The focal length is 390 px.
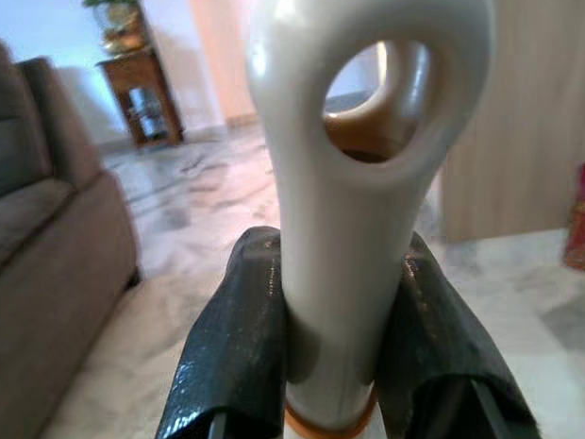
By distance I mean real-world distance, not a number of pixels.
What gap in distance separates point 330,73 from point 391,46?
0.040 ft

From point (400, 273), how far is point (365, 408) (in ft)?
0.123

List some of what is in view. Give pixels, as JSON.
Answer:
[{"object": "side table", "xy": [141, 93]}]

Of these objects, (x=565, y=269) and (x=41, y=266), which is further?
(x=565, y=269)

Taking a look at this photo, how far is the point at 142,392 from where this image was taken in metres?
1.054

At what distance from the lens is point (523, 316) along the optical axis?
1.009 metres

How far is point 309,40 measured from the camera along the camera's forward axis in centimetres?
6.4

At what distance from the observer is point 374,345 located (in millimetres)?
73

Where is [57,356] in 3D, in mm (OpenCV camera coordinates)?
(-594, 346, 976)

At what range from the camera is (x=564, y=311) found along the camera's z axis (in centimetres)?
99.8

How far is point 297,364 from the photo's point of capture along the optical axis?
69 mm

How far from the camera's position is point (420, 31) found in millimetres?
63

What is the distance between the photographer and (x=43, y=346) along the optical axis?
36.92 inches

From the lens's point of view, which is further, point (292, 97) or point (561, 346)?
point (561, 346)

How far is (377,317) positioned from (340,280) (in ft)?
0.045

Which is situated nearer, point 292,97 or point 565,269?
point 292,97

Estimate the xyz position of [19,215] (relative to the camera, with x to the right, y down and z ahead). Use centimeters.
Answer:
(-66.0, -0.9, 93.7)

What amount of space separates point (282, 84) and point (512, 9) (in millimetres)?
1123
